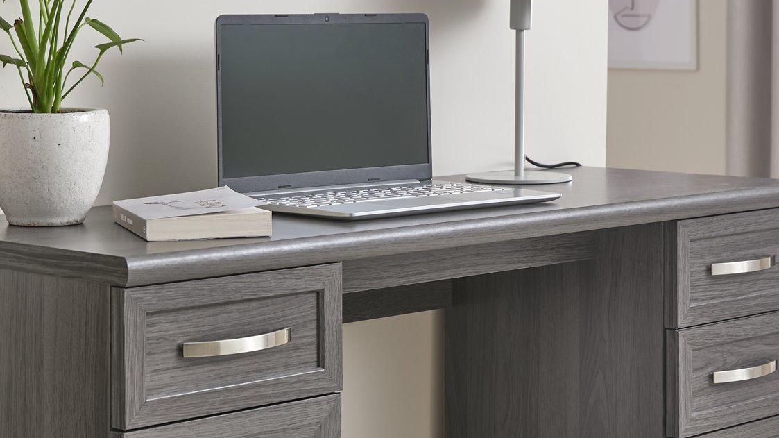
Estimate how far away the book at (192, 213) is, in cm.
292.0
